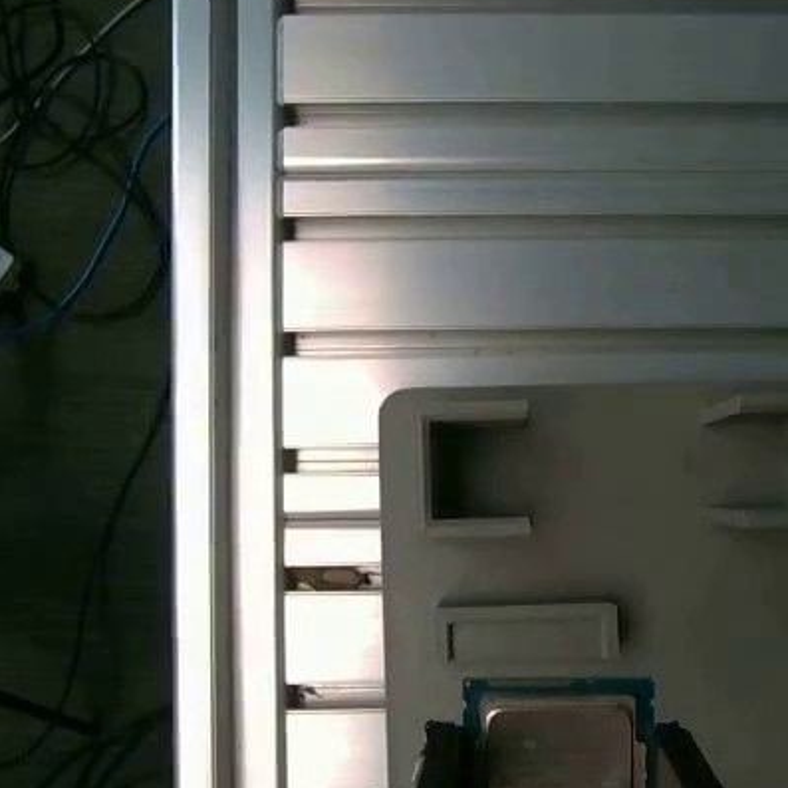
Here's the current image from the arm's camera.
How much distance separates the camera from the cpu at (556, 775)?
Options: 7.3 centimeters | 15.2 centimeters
15.2 centimeters
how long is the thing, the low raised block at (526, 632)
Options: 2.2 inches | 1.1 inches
2.2 inches
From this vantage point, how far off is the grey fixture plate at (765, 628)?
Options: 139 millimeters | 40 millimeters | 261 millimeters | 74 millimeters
261 millimeters
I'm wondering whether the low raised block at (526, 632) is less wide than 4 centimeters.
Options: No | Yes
Yes
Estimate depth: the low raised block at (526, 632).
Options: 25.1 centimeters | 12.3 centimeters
25.1 centimeters
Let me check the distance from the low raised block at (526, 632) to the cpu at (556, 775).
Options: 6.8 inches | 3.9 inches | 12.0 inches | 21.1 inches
3.9 inches
